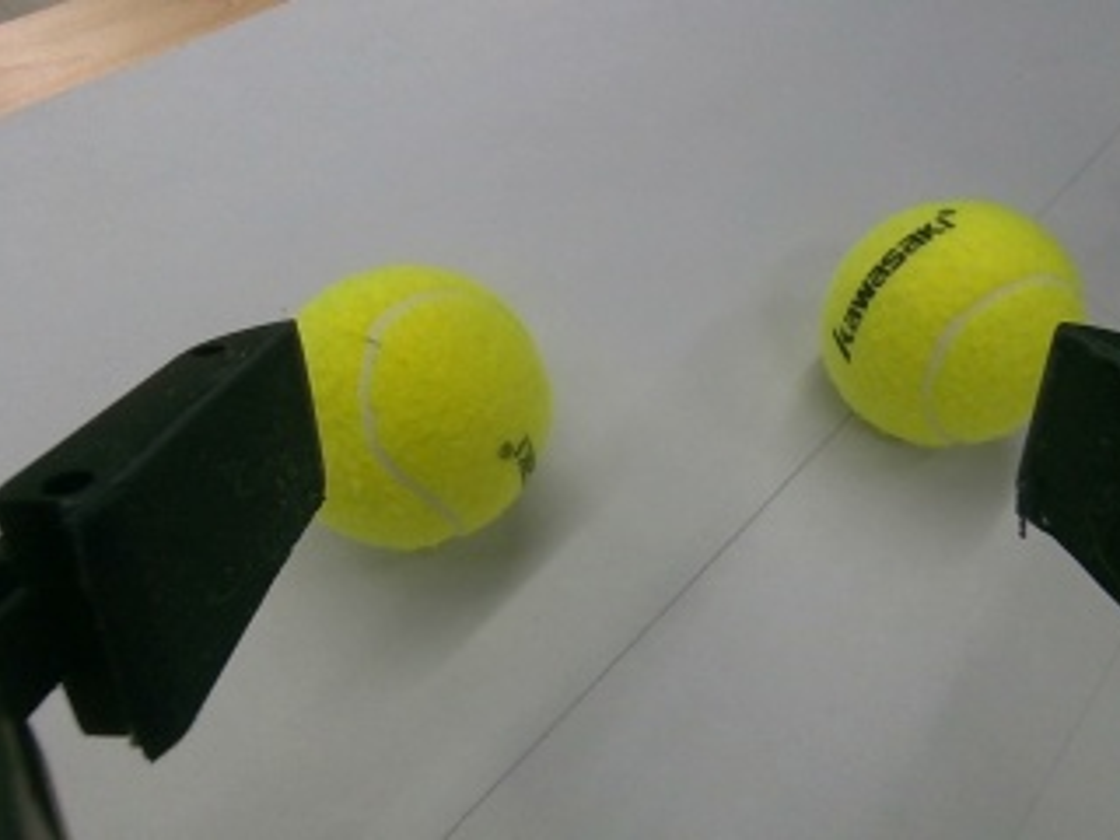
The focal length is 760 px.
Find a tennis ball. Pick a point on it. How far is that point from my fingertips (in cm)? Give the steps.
Where the fingertips would meet: pixel (655, 387), depth ≈ 10.8 cm
Tennis ball: pixel (953, 288), depth ≈ 18.1 cm
Ahead = object depth - fingertip depth = 18.1 - 10.8 = 7.3 cm
Right of the fingertips ≈ 7.4 cm
Down from the fingertips ≈ -2.7 cm
Straight-line distance = √(ahead² + right² + down²) = √(7.3² + 7.4² + (-2.7)²) = 10.7 cm
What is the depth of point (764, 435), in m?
0.226
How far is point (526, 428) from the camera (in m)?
0.172
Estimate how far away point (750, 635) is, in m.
0.193
